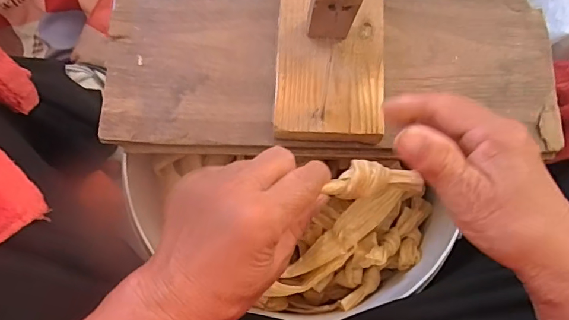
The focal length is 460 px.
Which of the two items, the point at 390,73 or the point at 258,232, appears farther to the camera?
the point at 390,73

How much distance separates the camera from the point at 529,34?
1.371 feet

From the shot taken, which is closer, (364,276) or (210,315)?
(210,315)

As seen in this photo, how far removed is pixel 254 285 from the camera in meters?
0.259

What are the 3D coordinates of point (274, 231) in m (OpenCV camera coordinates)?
(-0.005, 0.039, 0.254)

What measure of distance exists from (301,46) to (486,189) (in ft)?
0.663

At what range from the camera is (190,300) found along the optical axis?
254 millimetres

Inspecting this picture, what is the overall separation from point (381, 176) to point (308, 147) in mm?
98

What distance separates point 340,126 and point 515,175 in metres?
0.150

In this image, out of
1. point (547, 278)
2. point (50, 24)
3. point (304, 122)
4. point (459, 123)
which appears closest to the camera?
point (547, 278)

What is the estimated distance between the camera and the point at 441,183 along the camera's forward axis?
25.5 centimetres

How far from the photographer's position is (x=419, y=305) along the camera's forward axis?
0.348 metres

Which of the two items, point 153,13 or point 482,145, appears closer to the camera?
point 482,145

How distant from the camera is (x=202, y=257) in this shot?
25.6 centimetres

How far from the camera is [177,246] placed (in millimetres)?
266

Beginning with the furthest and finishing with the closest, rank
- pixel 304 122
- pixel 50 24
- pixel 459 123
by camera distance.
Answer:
pixel 50 24, pixel 304 122, pixel 459 123

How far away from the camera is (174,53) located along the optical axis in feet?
1.317

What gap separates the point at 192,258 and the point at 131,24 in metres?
0.242

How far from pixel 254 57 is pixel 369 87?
102mm

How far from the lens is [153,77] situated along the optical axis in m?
0.394

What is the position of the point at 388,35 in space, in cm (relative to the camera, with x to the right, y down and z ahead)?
(9.3, -11.0, 40.9)

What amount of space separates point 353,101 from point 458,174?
14.0cm

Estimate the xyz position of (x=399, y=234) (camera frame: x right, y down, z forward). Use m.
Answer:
(0.112, 0.072, 0.448)
